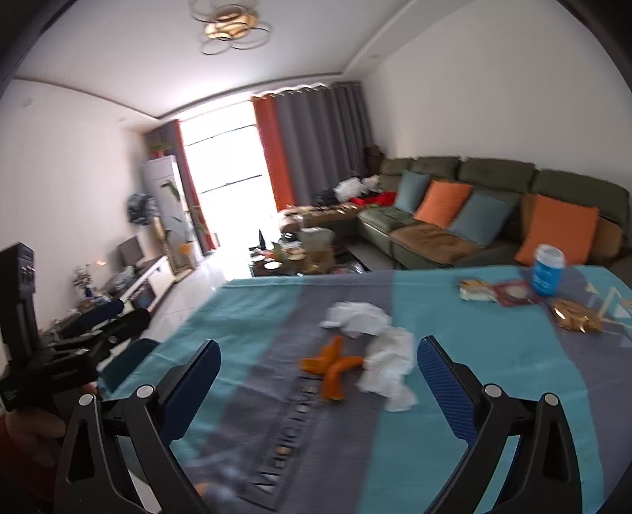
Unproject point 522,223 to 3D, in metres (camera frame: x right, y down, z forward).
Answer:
(1.220, -0.310, 1.041)

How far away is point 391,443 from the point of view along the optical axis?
0.172 metres

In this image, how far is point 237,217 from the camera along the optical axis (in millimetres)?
3899

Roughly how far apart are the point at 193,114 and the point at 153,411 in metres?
4.213

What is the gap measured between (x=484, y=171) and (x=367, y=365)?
1.847m

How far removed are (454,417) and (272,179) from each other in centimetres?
384.2

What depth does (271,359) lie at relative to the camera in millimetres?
305

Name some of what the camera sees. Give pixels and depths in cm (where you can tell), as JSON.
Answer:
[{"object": "blue cup", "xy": [547, 275]}, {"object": "peel", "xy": [332, 370], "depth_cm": 25.2}, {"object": "gold wrapper", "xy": [577, 320]}]

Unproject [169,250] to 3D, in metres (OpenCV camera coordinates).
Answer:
(-2.114, -0.355, 2.979)

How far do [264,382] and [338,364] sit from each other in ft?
0.306

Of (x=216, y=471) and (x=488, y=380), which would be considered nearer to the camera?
(x=216, y=471)

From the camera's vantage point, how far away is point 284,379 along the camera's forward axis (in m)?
0.270

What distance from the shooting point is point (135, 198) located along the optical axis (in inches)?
95.17

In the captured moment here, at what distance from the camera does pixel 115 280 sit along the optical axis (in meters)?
1.794

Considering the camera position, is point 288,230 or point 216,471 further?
point 288,230

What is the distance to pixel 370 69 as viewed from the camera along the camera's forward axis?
2.561 metres

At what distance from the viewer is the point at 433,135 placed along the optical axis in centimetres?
204.3
